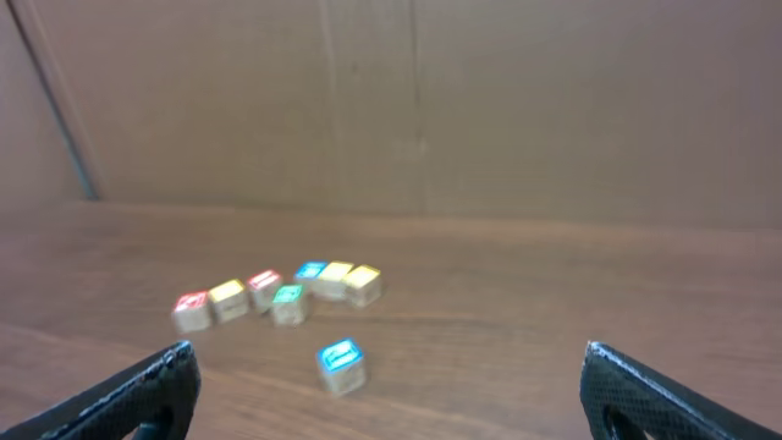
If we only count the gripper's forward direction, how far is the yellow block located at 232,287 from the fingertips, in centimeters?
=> 30.2 cm in the pointing direction.
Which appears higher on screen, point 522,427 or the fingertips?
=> The fingertips are higher in the photo.
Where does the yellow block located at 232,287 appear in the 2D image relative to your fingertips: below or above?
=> In the 2D image, the yellow block located at 232,287 is above the fingertips.
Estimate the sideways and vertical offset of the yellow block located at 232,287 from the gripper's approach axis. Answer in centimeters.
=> Move the gripper 17.7 cm left and 18.7 cm down.
